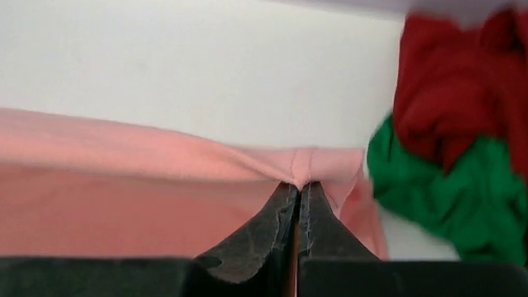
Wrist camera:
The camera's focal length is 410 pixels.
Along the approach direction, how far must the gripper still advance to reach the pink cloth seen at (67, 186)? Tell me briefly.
About 7.3 cm along the axis.
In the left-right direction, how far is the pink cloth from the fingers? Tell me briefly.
Maybe 17.1 cm left.
